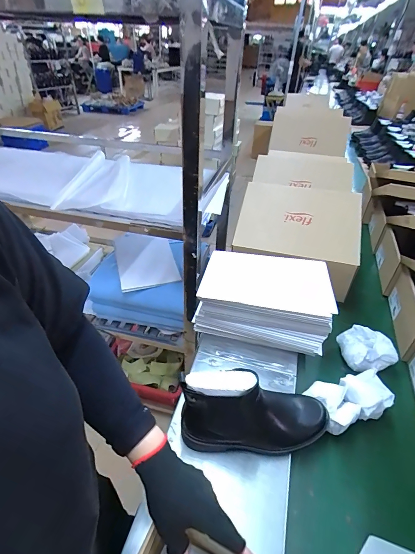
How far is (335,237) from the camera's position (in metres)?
1.051

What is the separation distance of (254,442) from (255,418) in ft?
0.206

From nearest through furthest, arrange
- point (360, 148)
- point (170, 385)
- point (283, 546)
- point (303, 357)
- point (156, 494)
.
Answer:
1. point (156, 494)
2. point (283, 546)
3. point (303, 357)
4. point (170, 385)
5. point (360, 148)

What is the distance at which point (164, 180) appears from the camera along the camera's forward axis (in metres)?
1.042

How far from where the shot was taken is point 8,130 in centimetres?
125.5

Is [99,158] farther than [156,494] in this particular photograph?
Yes

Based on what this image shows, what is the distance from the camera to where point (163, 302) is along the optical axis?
37.38 inches

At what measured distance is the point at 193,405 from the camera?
49.0cm

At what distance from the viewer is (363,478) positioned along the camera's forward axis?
542mm

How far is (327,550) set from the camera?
1.525 feet

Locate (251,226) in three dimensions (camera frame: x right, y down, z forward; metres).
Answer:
(0.169, -0.196, 1.157)

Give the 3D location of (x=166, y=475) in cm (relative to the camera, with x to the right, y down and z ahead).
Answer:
(-5.1, 24.7, 37.3)

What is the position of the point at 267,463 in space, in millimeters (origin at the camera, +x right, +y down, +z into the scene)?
(108, 337, 540)

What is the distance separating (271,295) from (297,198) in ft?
1.130

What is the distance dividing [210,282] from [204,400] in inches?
18.40

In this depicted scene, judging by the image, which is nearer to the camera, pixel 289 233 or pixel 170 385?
pixel 289 233

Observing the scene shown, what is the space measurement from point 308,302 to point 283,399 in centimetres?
37.6

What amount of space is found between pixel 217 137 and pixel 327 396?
210.0 centimetres

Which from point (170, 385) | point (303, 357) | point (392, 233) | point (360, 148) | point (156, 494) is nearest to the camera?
point (156, 494)

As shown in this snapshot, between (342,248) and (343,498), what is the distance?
0.778 m

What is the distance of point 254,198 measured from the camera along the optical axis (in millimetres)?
1055

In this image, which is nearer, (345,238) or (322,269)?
(322,269)

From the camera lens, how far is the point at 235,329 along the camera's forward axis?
0.734 metres
